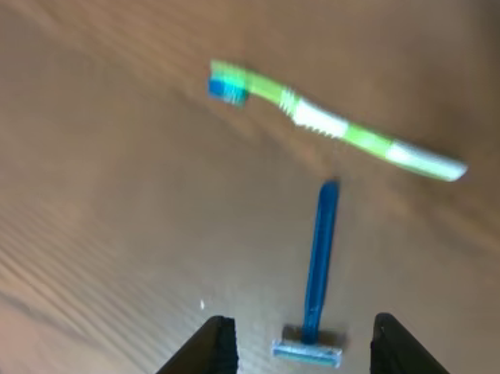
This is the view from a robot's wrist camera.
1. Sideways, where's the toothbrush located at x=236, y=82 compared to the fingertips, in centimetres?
Left: 4.0 centimetres
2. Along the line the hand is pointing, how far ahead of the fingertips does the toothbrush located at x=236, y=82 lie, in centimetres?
24.1 centimetres
